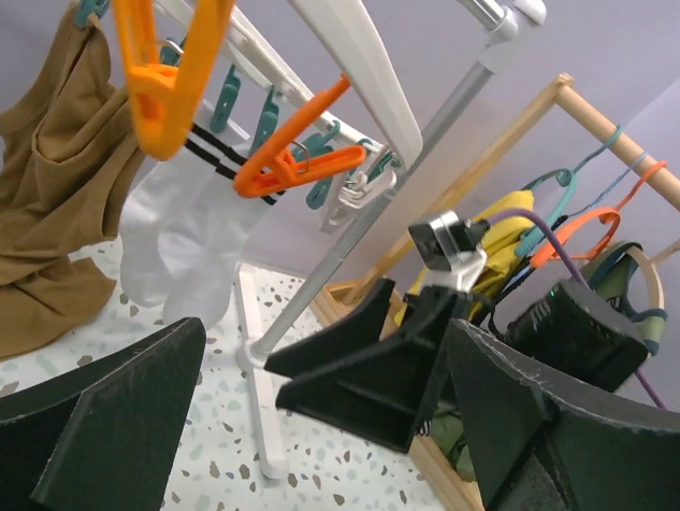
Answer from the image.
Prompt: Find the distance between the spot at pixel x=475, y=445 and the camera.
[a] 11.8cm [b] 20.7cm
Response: a

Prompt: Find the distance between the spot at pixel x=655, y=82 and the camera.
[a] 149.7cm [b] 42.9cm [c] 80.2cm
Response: c

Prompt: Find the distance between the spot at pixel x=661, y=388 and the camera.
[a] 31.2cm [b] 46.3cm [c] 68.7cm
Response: c

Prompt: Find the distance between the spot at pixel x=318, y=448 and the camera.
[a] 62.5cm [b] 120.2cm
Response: a

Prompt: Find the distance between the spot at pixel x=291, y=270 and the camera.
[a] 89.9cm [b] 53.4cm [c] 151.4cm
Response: a

